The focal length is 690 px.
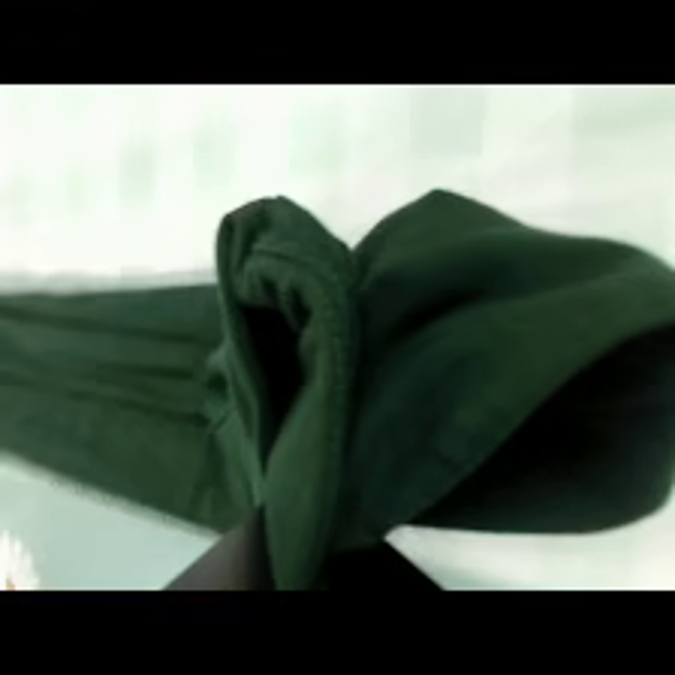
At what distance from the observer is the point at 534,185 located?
11.50 inches

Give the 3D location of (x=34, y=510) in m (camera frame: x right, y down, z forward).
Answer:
(-0.219, 0.115, 0.586)

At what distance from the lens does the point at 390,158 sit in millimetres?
341

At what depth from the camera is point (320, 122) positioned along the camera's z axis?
36.8cm

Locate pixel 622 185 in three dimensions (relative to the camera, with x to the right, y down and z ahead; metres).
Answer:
(0.128, -0.074, 0.269)

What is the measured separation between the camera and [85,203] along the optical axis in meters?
0.515

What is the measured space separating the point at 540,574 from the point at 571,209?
156 millimetres

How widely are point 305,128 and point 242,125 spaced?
50 mm

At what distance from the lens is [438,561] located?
33.5 centimetres

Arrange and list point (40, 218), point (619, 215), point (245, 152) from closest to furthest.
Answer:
point (619, 215), point (245, 152), point (40, 218)

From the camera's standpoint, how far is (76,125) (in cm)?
52.2

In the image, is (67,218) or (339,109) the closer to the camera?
(339,109)

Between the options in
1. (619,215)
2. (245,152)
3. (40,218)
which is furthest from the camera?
(40,218)

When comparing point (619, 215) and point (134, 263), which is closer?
point (619, 215)

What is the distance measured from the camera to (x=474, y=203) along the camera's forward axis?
0.309 m

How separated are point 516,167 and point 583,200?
0.109 feet

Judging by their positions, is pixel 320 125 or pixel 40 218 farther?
pixel 40 218

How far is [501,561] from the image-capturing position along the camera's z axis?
314mm

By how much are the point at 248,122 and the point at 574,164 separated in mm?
196

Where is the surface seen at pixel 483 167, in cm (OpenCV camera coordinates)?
(8.5, -9.3, 30.8)

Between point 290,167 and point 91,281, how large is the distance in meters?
0.205

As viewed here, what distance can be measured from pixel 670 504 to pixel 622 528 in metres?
0.021

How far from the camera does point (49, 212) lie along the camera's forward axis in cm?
54.8
